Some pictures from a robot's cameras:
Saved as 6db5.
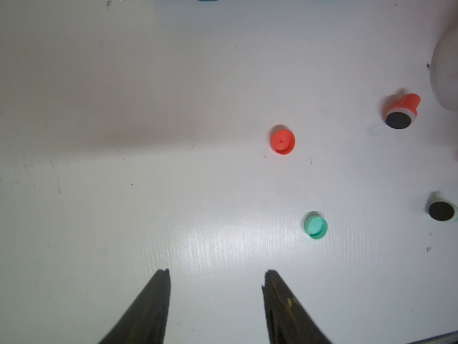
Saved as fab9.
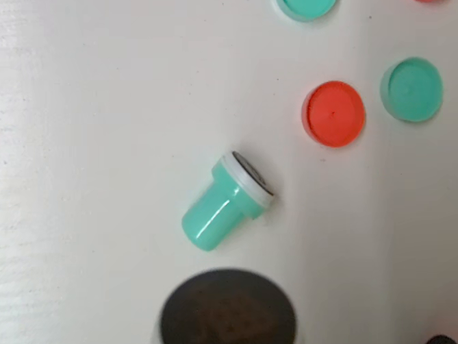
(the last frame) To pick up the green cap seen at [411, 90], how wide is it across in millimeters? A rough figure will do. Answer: 29 millimetres.
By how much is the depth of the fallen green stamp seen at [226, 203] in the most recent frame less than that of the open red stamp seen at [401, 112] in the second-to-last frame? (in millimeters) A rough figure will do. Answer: 38 millimetres.
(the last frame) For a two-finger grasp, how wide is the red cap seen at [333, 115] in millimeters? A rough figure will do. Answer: 27 millimetres.
